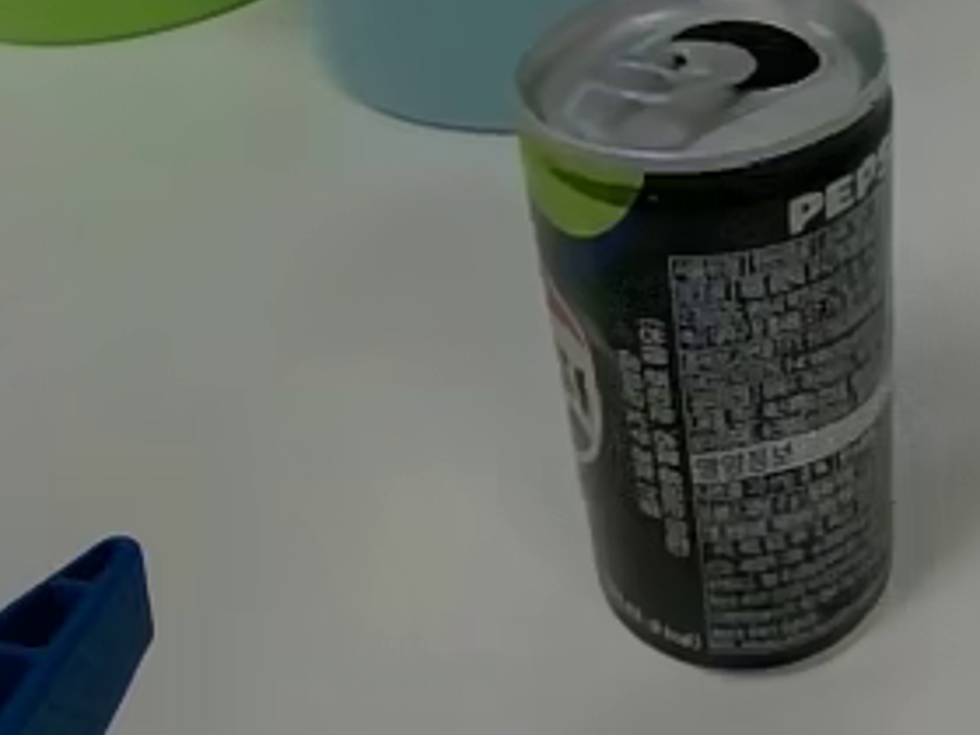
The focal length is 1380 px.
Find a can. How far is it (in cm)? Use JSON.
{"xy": [715, 208], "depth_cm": 17.4}
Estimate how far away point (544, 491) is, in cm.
26.4
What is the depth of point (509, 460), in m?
0.273
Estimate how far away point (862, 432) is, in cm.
20.5
